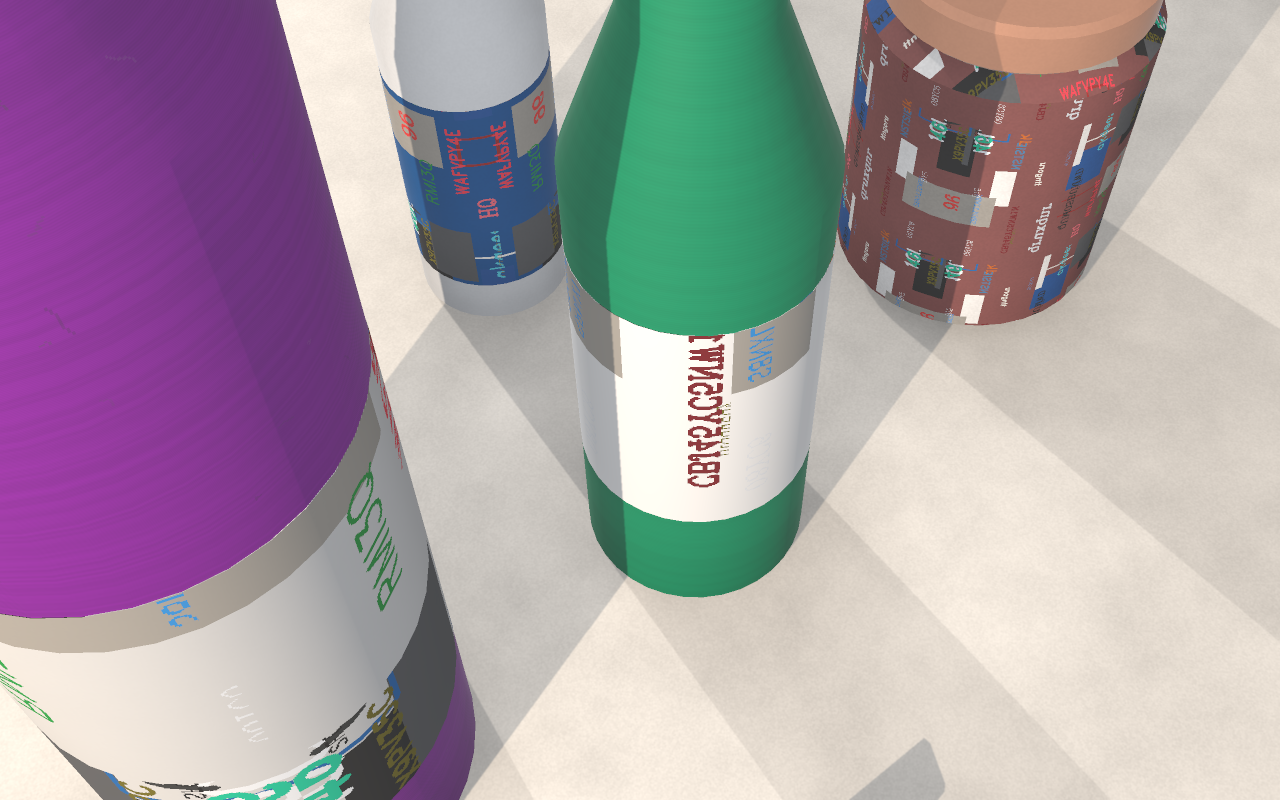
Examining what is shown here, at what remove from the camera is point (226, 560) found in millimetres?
227

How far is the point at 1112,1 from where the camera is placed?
360 mm

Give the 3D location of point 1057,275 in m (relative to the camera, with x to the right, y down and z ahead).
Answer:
(0.123, -0.037, 0.432)

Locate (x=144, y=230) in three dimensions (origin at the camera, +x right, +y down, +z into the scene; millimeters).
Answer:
(-59, -20, 174)

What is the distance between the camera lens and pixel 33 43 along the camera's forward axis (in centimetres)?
15.9

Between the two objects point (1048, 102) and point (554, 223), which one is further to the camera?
point (554, 223)

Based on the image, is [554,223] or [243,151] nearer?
[243,151]

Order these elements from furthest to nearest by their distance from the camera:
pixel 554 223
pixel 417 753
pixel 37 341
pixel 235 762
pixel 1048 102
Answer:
pixel 554 223 > pixel 1048 102 > pixel 417 753 > pixel 235 762 > pixel 37 341

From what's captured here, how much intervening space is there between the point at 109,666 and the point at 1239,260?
36.5cm

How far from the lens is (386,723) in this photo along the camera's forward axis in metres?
0.302

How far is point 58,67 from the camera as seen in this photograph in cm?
16.1

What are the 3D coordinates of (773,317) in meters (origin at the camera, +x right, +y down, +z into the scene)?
(0.028, -0.017, 0.305)

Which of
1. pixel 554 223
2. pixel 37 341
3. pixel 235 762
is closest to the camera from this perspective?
pixel 37 341

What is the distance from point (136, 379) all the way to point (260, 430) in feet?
0.091

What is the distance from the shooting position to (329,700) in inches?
10.90

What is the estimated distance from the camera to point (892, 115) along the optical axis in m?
0.395

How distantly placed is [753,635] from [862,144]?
0.143 metres

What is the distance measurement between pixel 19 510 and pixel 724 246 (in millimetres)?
139

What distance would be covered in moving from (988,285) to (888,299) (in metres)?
0.033

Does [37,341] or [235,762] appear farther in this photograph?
[235,762]

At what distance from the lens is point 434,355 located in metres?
0.447

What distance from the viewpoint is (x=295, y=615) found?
0.250 metres

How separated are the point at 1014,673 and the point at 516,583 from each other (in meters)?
0.135
